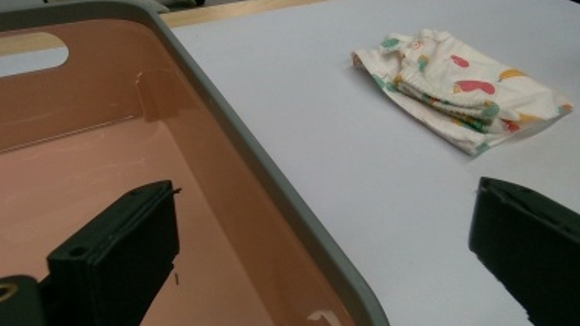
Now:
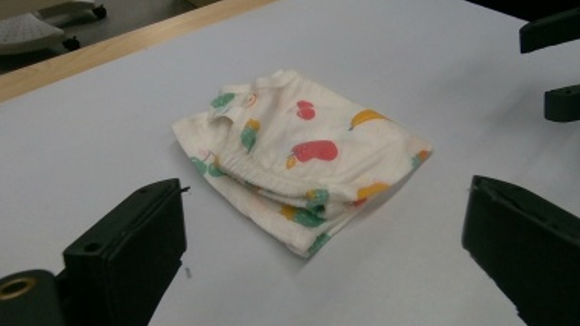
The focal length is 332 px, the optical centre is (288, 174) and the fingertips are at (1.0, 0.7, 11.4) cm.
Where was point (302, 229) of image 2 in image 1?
[472, 132]
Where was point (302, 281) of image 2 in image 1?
[470, 169]
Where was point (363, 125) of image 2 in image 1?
[510, 79]
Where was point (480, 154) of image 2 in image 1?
out of view
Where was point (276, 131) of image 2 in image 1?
[439, 69]
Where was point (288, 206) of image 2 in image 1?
[459, 116]
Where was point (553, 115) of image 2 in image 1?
out of view
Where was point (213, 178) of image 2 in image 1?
[390, 93]
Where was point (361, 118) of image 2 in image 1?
[509, 74]
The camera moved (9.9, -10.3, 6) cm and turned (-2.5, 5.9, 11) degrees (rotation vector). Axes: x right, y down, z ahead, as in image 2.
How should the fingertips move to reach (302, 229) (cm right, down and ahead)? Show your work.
Same point in image 1: (472, 132)
Lens distortion: small
Without the rotation = (472, 132) rotated by (2.5, -5.9, -11) degrees = (419, 90)
Shift in y = 90 - 229 = -139 px
Pixels from centre = 90 - 174 = -84 px
Depth = (focal length * move down - pixels from centre * move ahead) / shift = (332 * (-10.3) - (-84) * 6) / (-139) = (-3419.6 - (-504)) / (-139) = -2915.6 / (-139) = 21.0 cm
Right of the camera = (x - centre x) * depth / focal length = (302 - 288) * 21.0 / 332 = 0.9 cm
Down from the camera = (y - centre y) * depth / focal length = (229 - 174) * 21.0 / 332 = 3.5 cm
Offset = (right, down, depth) - fingertips = (0.9, 3.5, 21.0) - (1.0, 0.7, 11.4) = (-0.1, 2.8, 9.6) cm
If I closed now, would that point be between the fingertips? no
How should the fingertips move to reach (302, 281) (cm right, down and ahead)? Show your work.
Same point in image 1: (470, 169)
Lens distortion: small
Without the rotation = (470, 169) rotated by (2.5, -5.9, -11) degrees = (423, 125)
Shift in y = 125 - 281 = -156 px
Pixels from centre = 125 - 174 = -49 px
Depth = (focal length * move down - pixels from centre * move ahead) / shift = (332 * (-10.3) - (-49) * 6) / (-156) = (-3419.6 - (-294)) / (-156) = -3125.6 / (-156) = 20.0 cm
Right of the camera = (x - centre x) * depth / focal length = (302 - 288) * 20.0 / 332 = 0.8 cm
Down from the camera = (y - centre y) * depth / focal length = (281 - 174) * 20.0 / 332 = 6.4 cm
Offset = (right, down, depth) - fingertips = (0.8, 6.4, 20.0) - (1.0, 0.7, 11.4) = (-0.2, 5.7, 8.6) cm
If I closed now, would that point be between the fingertips? no
